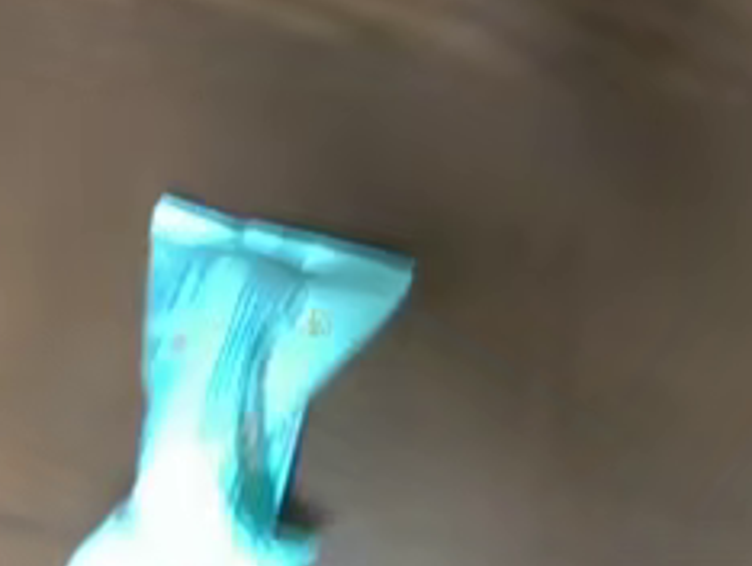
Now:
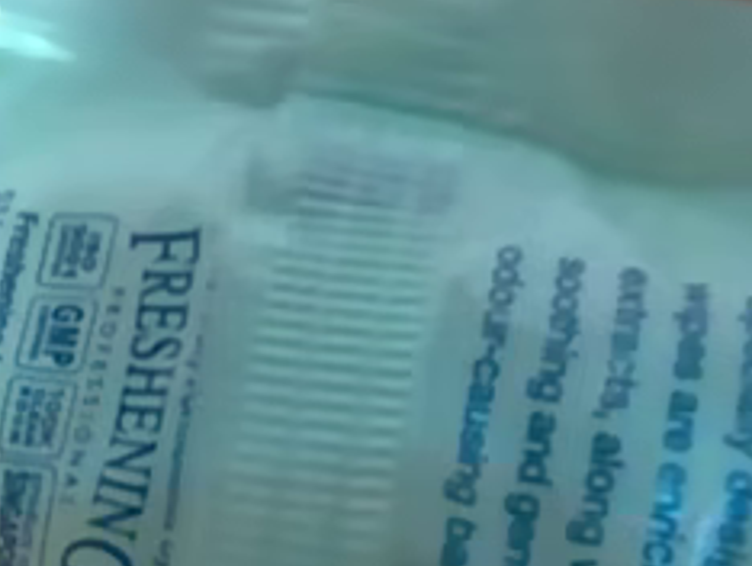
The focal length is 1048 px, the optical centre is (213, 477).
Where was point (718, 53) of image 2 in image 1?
[476, 8]
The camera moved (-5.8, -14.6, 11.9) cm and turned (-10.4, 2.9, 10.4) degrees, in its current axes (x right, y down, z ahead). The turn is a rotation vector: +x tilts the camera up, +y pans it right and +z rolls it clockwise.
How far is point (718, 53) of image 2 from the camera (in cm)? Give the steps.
Same point in image 1: (476, 8)
Lens distortion: small
With the camera's turn undone = (476, 8) rotated by (10.4, -2.9, -10.4) degrees = (330, -277)
Parallax in x = 330 - 718 = -388 px
Pixels from centre = 330 - 213 = 117 px
Depth = (focal length * move right - pixels from centre * move ahead) / parallax = (1048 * (-5.8) - 117 * 11.9) / (-388) = (-6078.4 - 1392.3) / (-388) = -7470.7 / (-388) = 19.3 cm
